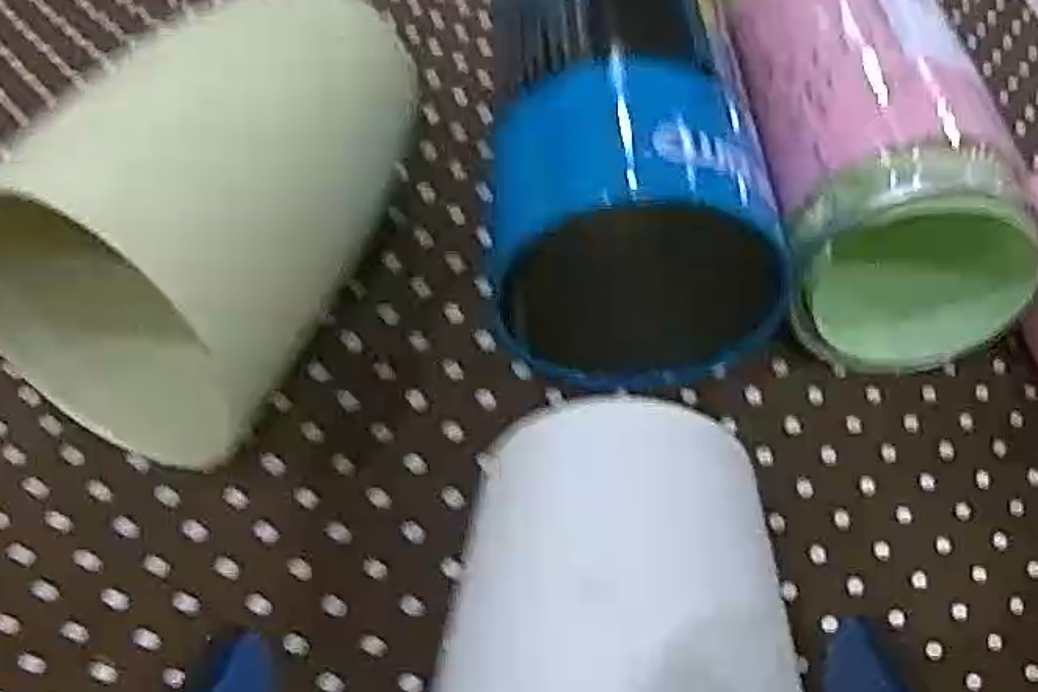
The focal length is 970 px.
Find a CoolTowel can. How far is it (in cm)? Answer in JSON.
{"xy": [631, 167], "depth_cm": 18.4}
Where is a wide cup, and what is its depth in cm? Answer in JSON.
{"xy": [207, 198], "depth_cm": 16.9}
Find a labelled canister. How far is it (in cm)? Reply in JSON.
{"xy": [866, 120], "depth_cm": 20.3}
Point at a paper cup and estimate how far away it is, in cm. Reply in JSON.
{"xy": [615, 684], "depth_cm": 13.1}
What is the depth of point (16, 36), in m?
0.30
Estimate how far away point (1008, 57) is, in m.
0.33
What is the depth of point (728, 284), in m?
0.21
